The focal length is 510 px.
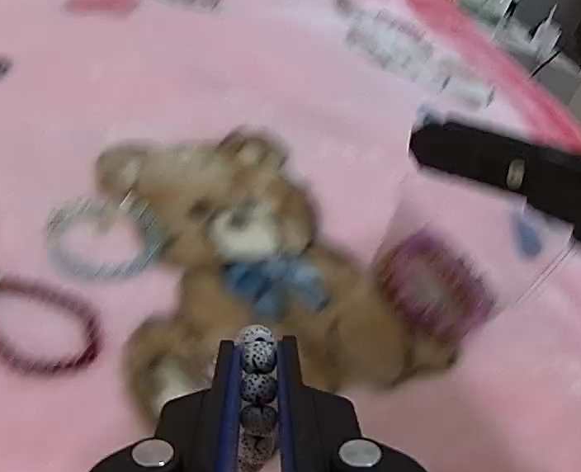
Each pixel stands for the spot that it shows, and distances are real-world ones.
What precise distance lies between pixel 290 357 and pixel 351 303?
0.17 meters

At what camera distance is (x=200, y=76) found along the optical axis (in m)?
0.41

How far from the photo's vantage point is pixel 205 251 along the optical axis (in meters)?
0.28

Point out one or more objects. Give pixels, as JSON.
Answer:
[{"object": "clear bag", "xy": [437, 280]}, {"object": "speckled bracelet", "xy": [257, 384]}]

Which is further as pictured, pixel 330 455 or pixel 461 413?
pixel 461 413

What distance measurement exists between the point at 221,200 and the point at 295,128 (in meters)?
0.11

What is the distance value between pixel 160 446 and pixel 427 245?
259 millimetres

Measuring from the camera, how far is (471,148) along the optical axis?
0.499ft

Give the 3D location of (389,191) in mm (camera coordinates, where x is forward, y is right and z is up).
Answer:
(369, 74, 32)

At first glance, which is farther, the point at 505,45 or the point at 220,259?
the point at 505,45

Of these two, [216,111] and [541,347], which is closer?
[541,347]

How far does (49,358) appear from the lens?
0.672ft

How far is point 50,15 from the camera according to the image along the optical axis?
40.7cm

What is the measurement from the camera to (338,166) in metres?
0.37

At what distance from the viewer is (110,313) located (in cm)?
23.2

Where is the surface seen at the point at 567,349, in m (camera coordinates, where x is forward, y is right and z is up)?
(0.315, 0.197, -0.080)

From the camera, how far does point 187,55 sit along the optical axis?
0.43 meters

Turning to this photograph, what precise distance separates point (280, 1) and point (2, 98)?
0.40 meters
